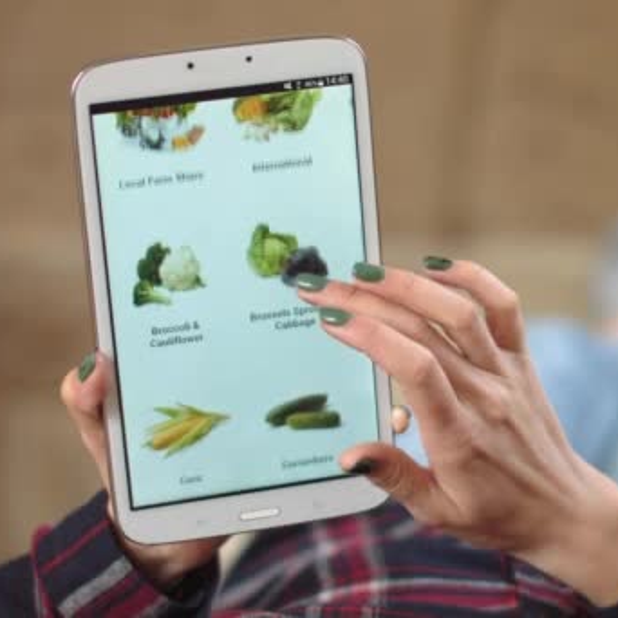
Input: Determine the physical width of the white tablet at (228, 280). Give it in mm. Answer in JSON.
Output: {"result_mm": 123}
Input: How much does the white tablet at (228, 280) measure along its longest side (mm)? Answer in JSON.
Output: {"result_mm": 206}
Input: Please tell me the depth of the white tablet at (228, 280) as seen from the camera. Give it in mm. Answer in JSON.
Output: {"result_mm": 763}
